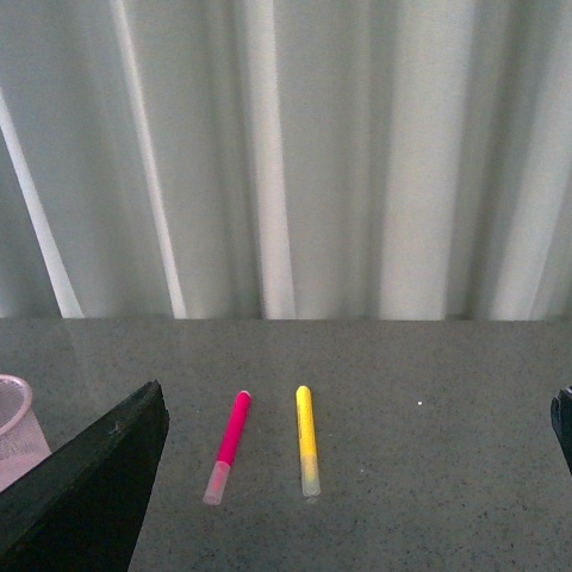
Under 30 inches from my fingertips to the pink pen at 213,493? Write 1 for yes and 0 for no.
1
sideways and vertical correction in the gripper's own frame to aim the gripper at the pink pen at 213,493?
left 3.8 inches / down 11.5 inches
